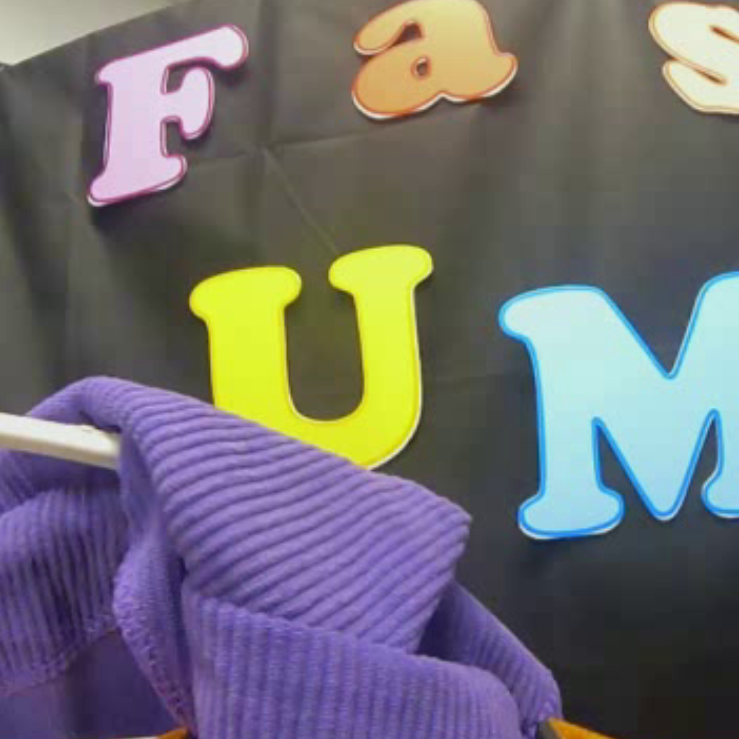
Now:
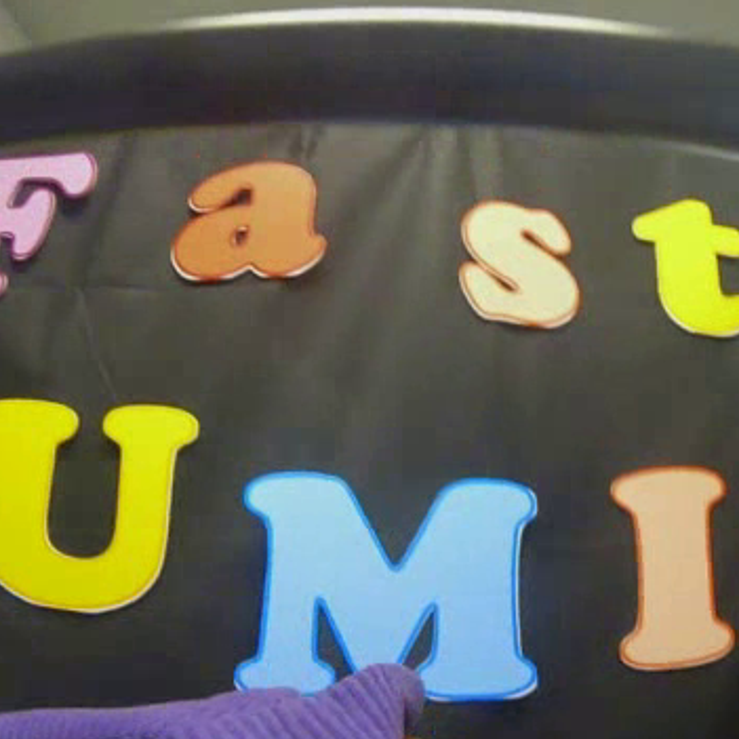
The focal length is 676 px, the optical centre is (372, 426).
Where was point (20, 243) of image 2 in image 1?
[187, 123]
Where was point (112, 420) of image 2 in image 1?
[338, 270]
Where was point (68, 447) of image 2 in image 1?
[295, 308]
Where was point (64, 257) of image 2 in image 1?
[239, 126]
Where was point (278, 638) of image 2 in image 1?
[560, 469]
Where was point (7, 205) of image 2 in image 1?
[161, 92]
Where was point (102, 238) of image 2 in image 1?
[273, 100]
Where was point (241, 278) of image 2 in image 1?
[435, 108]
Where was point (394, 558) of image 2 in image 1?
[666, 366]
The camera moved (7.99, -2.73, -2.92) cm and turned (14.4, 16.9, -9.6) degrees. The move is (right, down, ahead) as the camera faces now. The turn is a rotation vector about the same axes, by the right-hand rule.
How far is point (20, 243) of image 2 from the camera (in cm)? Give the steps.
In image 1: (187, 123)
Lens distortion: too large to triangulate
Estimated depth: about 94.1 cm
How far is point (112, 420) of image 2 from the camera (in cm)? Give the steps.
In image 1: (338, 270)
Lens distortion: too large to triangulate
Estimated depth: about 86.0 cm
